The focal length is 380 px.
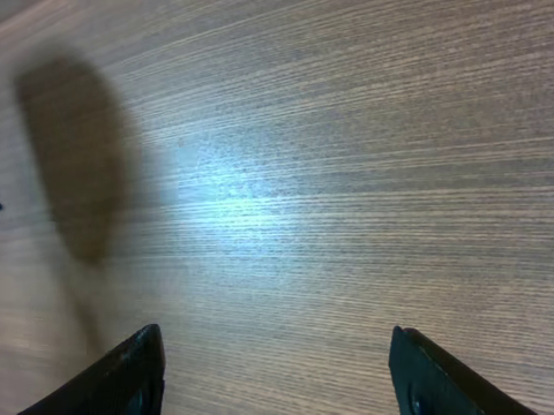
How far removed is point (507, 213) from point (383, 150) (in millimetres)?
76

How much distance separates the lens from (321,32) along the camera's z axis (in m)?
0.247

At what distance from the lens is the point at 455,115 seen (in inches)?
8.21

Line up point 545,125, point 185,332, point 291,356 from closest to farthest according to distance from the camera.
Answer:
1. point 545,125
2. point 291,356
3. point 185,332

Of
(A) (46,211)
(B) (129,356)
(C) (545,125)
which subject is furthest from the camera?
(A) (46,211)

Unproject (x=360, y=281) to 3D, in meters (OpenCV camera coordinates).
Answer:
(0.053, 0.047, 0.236)

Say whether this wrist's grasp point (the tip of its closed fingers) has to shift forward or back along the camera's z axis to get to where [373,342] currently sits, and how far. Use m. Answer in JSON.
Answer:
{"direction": "forward", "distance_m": 0.138}

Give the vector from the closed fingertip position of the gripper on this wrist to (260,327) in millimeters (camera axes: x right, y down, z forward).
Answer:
(-14, 53, 178)

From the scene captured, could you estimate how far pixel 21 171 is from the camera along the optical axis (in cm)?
42.2

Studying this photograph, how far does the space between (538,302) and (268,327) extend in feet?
0.549

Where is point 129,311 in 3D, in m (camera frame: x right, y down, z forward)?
(-0.132, 0.094, 0.340)

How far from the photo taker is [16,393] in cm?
43.3

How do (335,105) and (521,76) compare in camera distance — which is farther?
(335,105)

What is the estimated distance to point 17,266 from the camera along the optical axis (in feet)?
1.405

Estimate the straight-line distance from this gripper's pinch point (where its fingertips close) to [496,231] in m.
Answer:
0.158

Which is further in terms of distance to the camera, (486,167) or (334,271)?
(334,271)

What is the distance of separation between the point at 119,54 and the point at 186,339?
0.259 m

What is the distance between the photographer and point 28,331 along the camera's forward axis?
41.9 centimetres

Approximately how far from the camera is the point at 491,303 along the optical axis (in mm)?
201

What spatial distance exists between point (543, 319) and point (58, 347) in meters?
0.427

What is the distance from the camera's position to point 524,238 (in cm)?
19.3

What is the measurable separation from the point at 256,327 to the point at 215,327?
3.9 centimetres

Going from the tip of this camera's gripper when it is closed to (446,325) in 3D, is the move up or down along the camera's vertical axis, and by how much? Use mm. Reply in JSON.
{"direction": "down", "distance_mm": 34}

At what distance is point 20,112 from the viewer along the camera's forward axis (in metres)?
0.422

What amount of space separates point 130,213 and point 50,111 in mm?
161

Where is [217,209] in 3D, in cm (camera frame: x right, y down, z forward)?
(-4.6, 0.1, 29.0)
